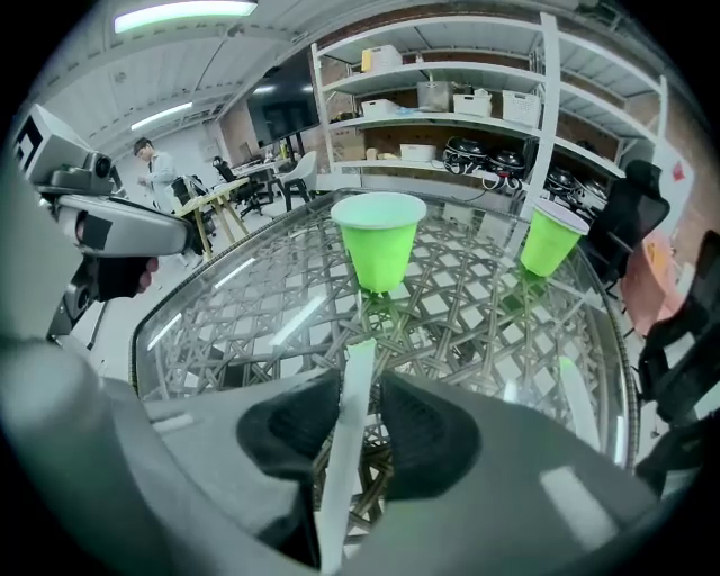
Q1. I'm wondering how far point (420,167) is from the green cup at (378,241).
A1. 162.1 centimetres

Q2. depth from camera for the green cup at (378,241)
A2. 11.2 centimetres

Q3. What distance separates point (312,331) from the camera?
A3. 15.7 centimetres

